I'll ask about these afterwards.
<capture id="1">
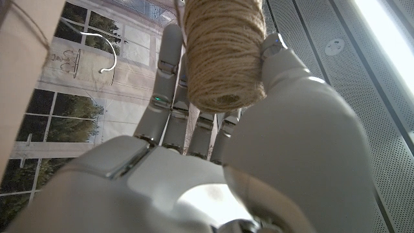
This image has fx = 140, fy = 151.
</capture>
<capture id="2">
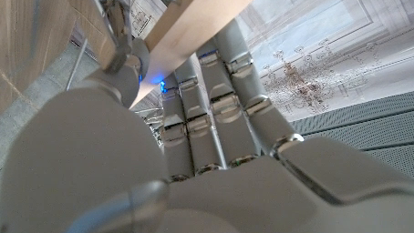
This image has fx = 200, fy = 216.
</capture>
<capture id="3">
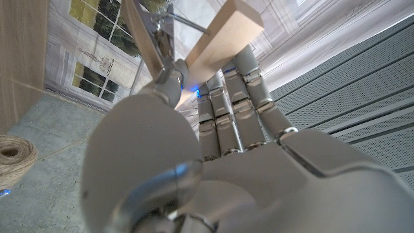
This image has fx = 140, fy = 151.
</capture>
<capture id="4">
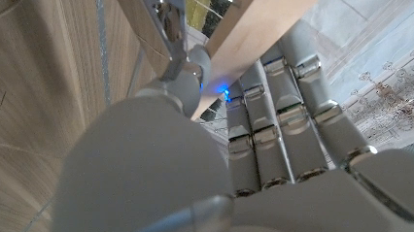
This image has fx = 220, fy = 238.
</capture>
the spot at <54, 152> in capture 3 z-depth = 28 inches
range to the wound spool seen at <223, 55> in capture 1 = 4 inches
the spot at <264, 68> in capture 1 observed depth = 4 inches
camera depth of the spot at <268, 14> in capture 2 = 23 inches
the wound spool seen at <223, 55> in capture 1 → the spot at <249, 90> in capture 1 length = 1 inch
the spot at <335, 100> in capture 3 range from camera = 44 inches
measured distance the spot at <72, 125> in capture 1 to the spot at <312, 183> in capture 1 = 24 inches
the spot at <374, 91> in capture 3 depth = 39 inches
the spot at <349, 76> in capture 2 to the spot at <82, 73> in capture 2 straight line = 40 inches
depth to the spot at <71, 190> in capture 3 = 27 inches
